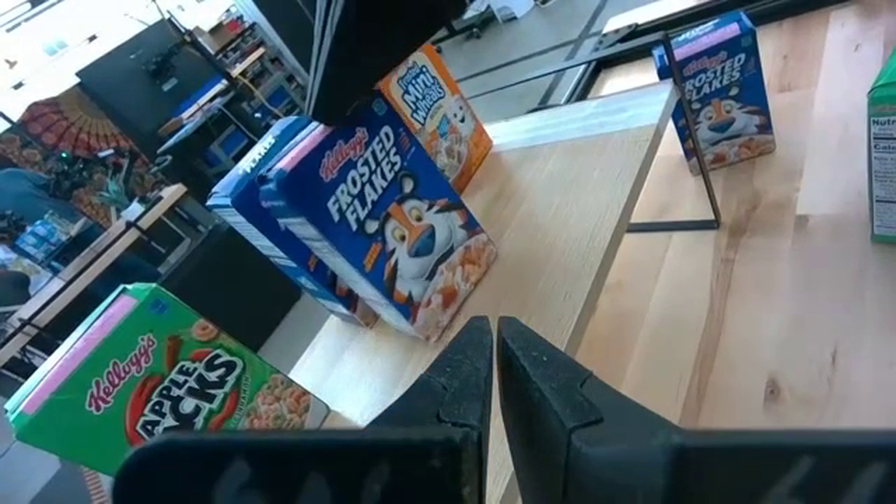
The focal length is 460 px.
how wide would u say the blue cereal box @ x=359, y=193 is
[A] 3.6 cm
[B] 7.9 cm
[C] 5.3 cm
[B]

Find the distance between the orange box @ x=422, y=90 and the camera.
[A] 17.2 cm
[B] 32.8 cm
[B]

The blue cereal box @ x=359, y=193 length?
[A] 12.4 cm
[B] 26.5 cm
[A]

